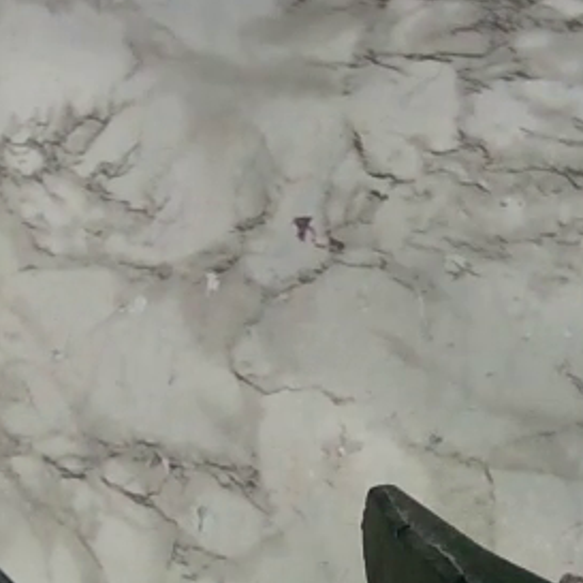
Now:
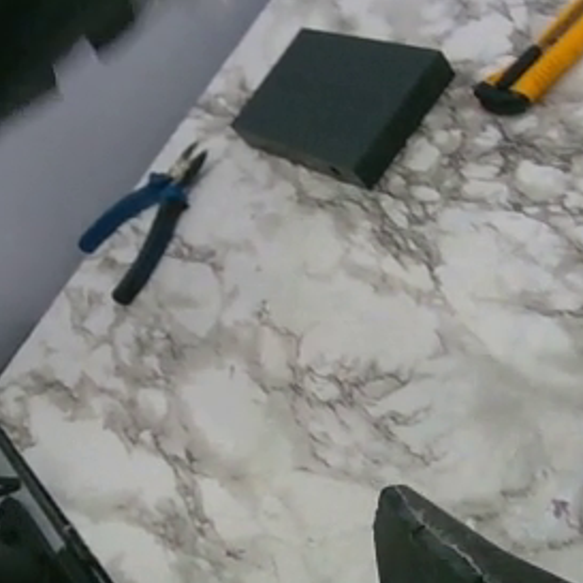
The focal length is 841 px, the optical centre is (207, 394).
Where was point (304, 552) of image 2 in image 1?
[53, 368]
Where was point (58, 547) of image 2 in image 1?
out of view
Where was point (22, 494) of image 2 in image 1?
out of view
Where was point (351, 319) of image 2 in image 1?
[33, 58]
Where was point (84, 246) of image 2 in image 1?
out of view
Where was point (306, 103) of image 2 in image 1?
out of view
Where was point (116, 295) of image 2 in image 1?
out of view
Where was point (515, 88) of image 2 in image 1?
out of view
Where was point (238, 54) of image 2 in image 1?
out of view
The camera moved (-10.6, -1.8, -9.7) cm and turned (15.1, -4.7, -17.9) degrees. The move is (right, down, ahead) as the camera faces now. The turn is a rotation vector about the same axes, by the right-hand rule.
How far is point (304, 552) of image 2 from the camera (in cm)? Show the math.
Same point in image 1: (53, 368)
Lens distortion: small
With the camera's turn undone = (53, 368) rotated by (-15.1, 4.7, 17.9) degrees = (101, 552)
Disparity in x = 101 - 304 = -203 px
Pixels from centre = 101 - 207 = -106 px
Depth = (focal length * move right - pixels from centre * move ahead) / disparity = (841 * (-10.6) - (-106) * (-9.7)) / (-203) = (-8914.6 - 1028.2) / (-203) = -9942.8 / (-203) = 49.0 cm
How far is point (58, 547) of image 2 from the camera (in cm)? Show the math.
Same point in image 1: out of view, so can't triangulate
Estimated depth: about 63.2 cm
